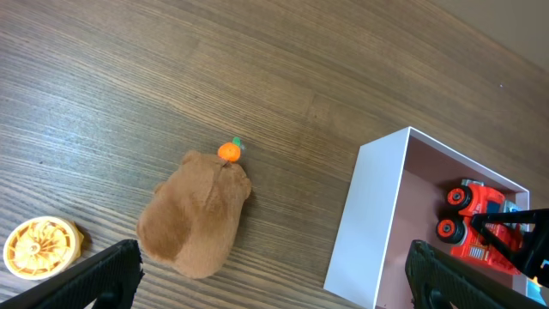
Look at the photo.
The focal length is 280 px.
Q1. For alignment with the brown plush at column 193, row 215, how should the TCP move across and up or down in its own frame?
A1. 6.4 centimetres to the left and 6.8 centimetres down

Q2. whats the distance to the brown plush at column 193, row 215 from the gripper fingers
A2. 14.2 centimetres

